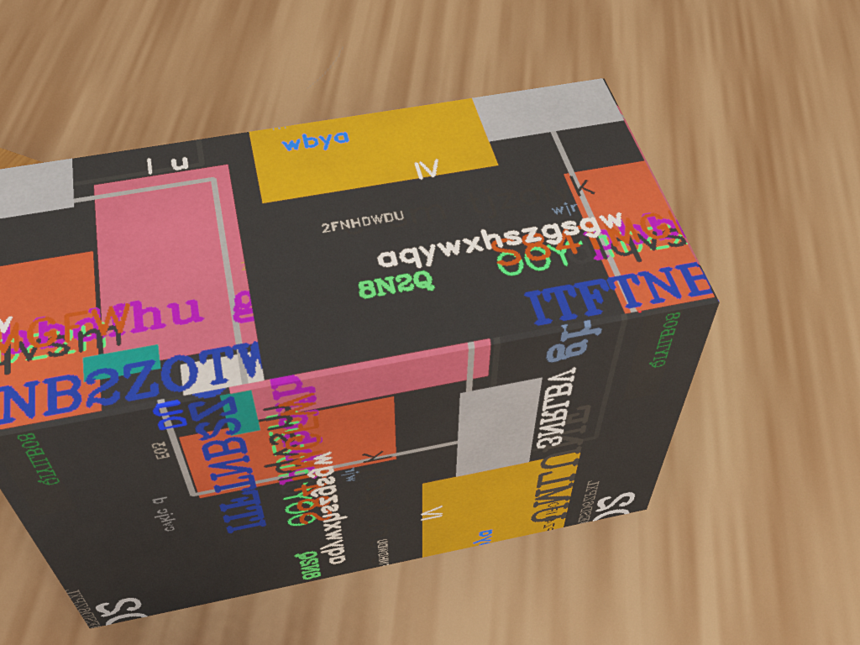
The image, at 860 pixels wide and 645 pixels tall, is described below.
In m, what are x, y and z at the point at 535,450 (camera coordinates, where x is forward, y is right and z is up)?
(0.218, 0.022, -0.026)

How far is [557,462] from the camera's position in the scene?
0.736ft

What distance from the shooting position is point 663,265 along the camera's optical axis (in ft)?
0.641

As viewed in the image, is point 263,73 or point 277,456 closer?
point 277,456

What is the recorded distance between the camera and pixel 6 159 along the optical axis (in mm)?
265

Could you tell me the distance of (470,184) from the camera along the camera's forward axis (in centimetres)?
20.8

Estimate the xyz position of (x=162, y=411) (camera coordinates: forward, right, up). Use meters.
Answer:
(0.178, -0.045, -0.015)

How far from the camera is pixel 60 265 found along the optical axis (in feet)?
0.639

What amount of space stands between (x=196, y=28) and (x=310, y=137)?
0.173 meters

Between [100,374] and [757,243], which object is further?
[757,243]

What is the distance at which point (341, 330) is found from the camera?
7.32 inches

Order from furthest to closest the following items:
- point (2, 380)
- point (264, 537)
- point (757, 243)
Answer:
point (757, 243) > point (264, 537) > point (2, 380)

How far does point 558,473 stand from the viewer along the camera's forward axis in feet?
0.750

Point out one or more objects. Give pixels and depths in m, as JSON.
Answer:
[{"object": "box", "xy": [338, 345], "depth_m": 0.184}]

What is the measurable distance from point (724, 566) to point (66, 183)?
167 millimetres

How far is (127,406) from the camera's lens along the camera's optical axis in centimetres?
17.6

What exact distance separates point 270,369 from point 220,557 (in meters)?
0.061

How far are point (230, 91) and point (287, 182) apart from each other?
151mm
